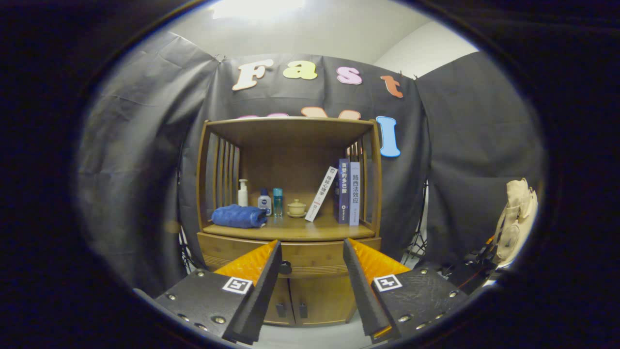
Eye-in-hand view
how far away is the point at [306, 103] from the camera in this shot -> about 859 millimetres
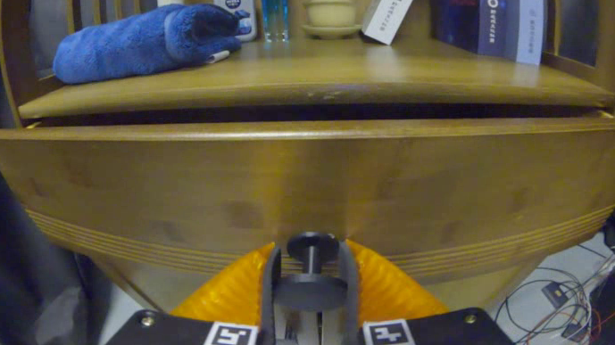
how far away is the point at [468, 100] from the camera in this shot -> about 148 millimetres
